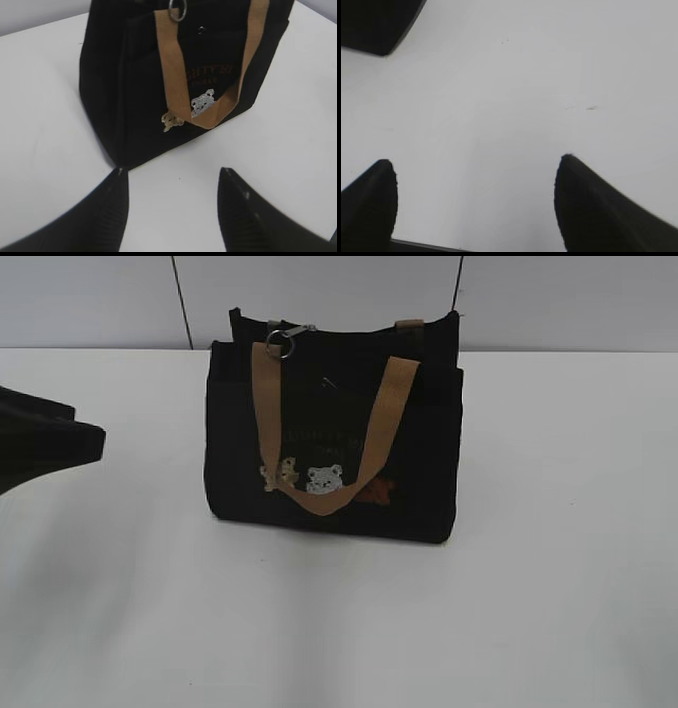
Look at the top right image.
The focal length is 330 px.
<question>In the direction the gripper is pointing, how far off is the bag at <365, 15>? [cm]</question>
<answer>about 31.8 centimeters</answer>
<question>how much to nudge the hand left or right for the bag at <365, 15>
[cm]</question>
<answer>left by 13.0 centimeters</answer>
